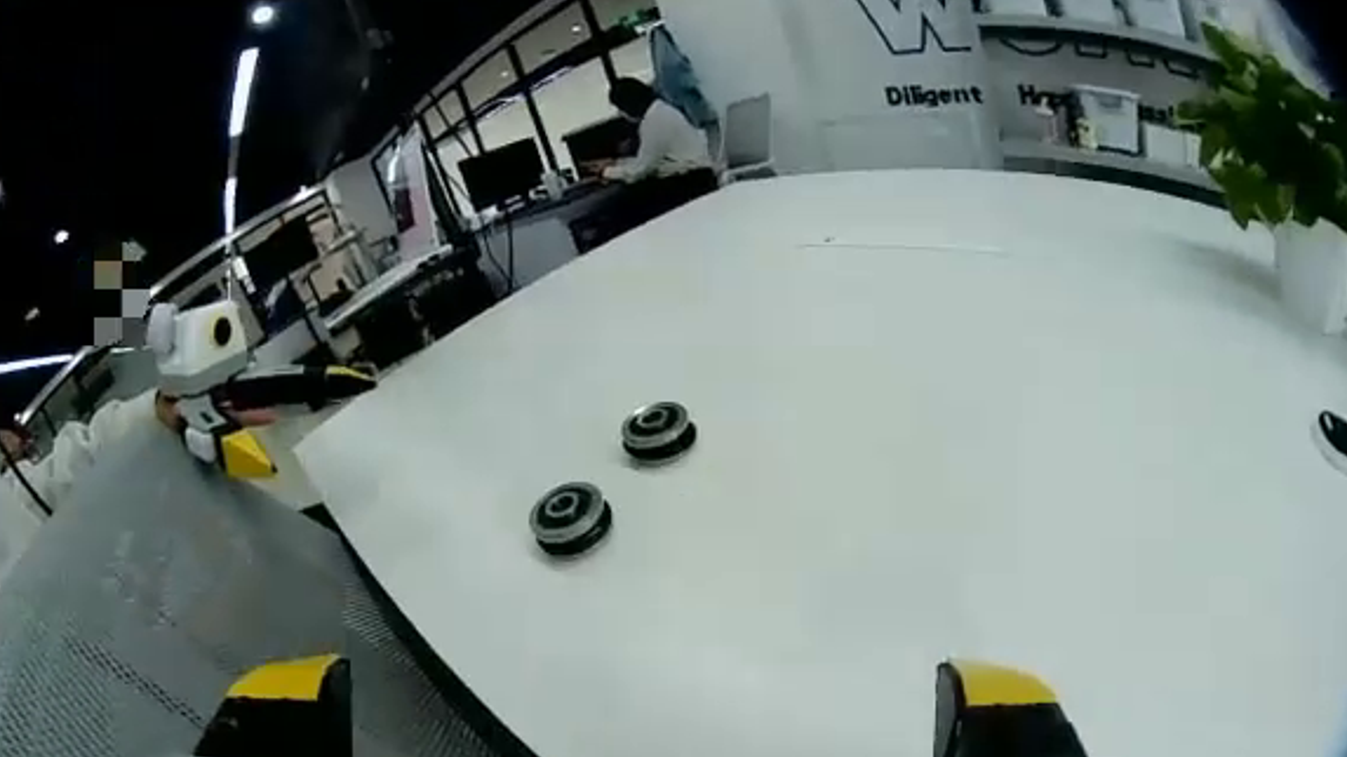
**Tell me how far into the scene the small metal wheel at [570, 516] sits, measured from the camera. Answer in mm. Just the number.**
252

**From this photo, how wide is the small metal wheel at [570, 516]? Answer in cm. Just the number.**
4.0

